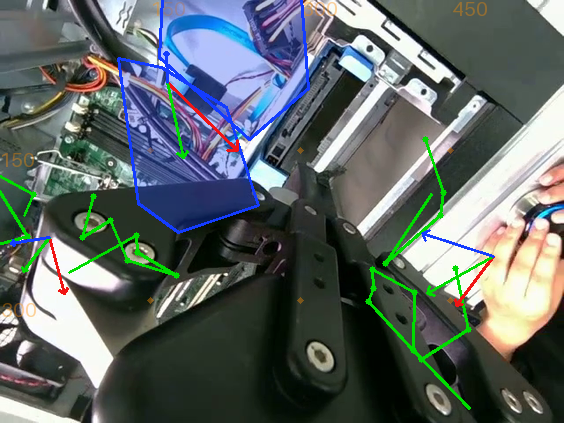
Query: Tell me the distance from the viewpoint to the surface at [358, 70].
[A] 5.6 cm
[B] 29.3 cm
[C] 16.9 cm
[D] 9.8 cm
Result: C
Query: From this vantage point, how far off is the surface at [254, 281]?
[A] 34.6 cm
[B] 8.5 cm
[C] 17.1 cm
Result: B
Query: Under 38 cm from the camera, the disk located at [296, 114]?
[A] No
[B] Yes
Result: B
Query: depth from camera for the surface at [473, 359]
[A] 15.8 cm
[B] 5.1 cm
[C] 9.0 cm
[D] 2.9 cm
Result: C
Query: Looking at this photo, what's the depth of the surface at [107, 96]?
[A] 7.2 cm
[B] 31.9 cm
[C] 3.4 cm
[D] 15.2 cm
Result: B
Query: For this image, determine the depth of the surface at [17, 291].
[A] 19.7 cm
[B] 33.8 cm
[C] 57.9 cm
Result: B
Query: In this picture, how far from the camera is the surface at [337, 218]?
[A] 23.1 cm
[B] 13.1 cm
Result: B
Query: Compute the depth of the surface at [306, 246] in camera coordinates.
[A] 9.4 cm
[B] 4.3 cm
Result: A
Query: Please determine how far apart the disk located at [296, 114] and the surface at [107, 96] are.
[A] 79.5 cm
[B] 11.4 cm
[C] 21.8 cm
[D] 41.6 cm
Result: C
